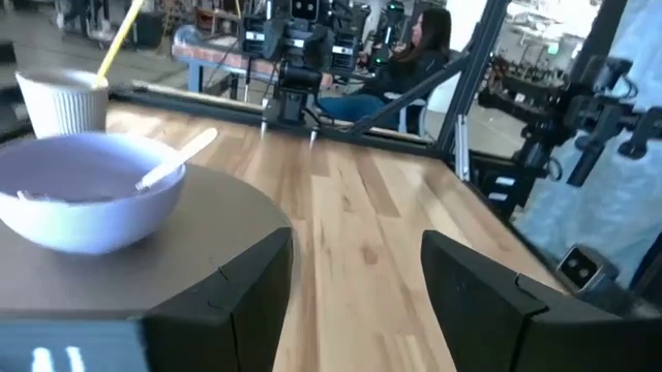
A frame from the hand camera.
Operator: Tell me if the metal spoon seen at (178, 160) is further right than the fingers.
[A] Yes
[B] No
Robot: B
Operator: How far to go forward till I'm level with the bowl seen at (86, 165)?
[A] 786 mm
[B] 430 mm
[C] 235 mm
Robot: C
Operator: How far in front of the tool tip does the metal spoon seen at (178, 160) sit along the gripper's axis, ignoring sideways offset?
[A] 145 mm
[B] 231 mm
[C] 369 mm
Robot: B
Operator: Figure out whether the bowl lies left or right of the hand.
[A] left
[B] right
Robot: A
